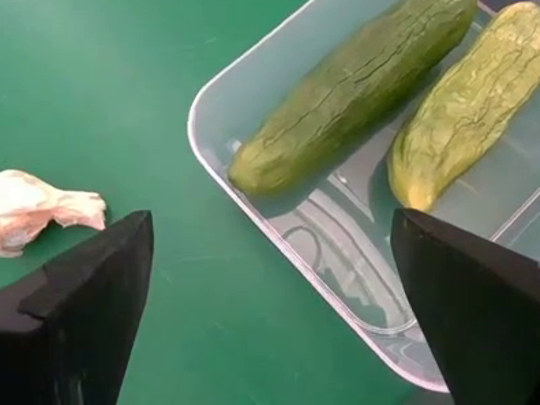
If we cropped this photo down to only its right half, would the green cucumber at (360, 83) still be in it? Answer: Yes
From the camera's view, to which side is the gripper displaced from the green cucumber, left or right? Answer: Left
